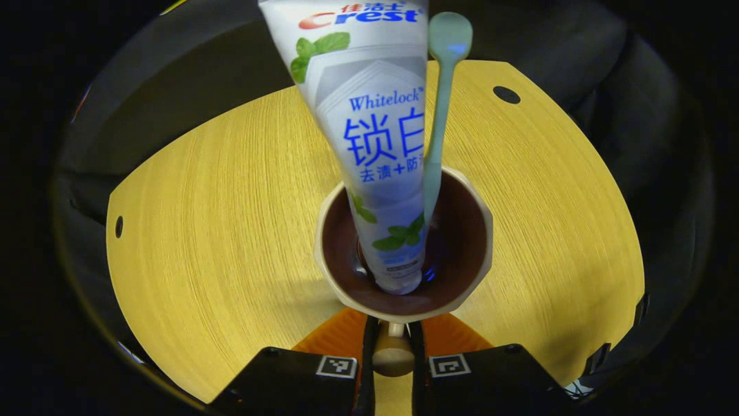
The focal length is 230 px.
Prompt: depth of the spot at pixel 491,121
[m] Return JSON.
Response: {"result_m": 0.295}

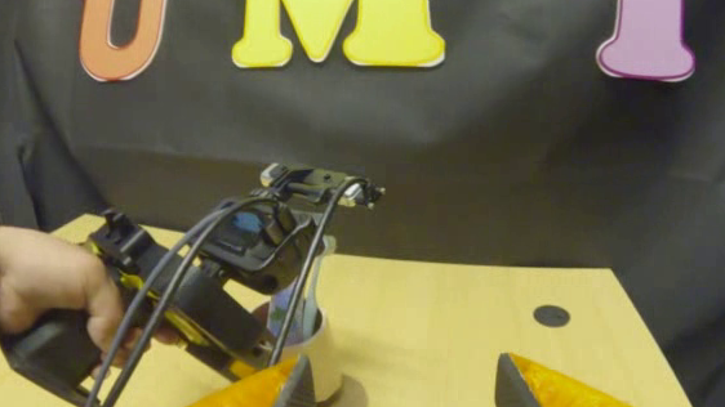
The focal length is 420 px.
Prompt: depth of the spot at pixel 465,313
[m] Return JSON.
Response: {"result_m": 0.542}

